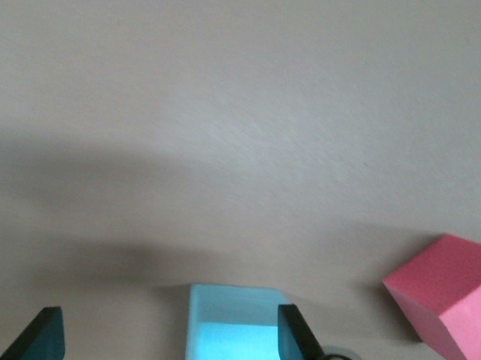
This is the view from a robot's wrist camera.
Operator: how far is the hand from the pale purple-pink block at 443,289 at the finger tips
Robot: 17.2 cm
